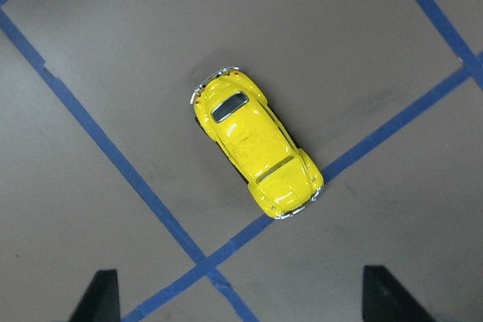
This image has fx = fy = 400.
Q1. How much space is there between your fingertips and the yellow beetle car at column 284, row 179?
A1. approx. 118 mm

